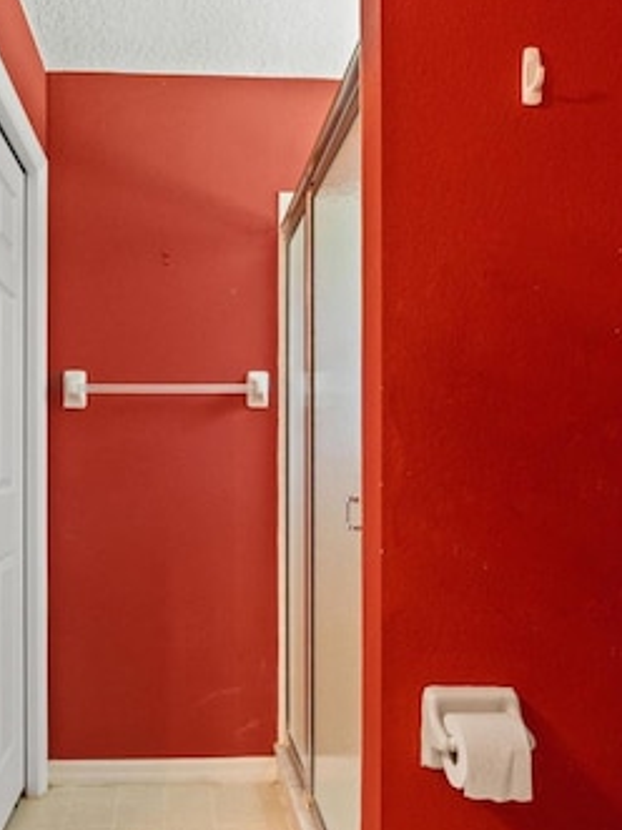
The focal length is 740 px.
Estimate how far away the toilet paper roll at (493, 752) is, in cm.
105.6
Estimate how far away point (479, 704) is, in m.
1.156
